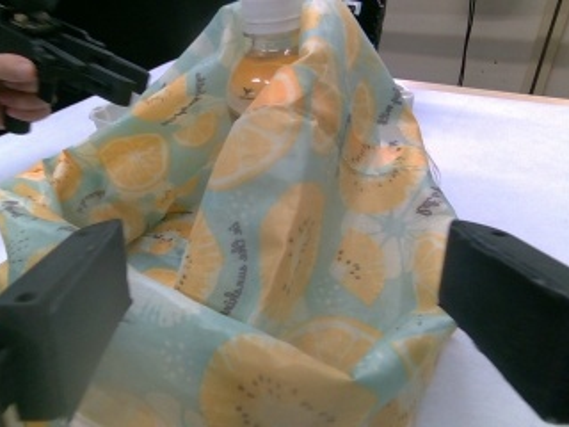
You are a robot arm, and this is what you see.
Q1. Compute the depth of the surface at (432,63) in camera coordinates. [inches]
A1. 57.2 inches.

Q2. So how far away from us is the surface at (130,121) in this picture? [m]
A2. 0.239 meters.

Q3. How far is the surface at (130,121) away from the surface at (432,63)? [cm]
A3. 145.3 centimeters.

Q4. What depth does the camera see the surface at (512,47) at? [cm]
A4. 132.8 centimeters.

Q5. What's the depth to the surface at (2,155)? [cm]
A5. 46.2 centimeters.

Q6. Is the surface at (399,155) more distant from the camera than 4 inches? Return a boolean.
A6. True

